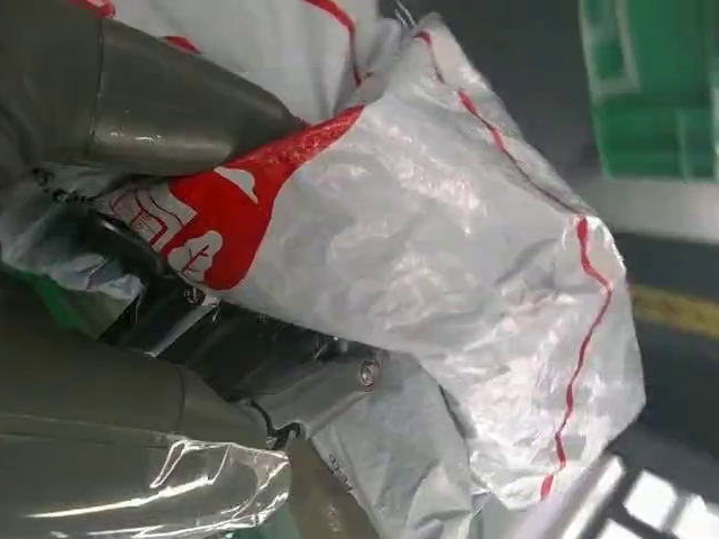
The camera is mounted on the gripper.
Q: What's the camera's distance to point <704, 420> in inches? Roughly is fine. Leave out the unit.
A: 8
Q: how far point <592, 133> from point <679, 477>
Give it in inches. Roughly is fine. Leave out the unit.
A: 13
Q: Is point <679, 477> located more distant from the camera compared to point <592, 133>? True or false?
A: false
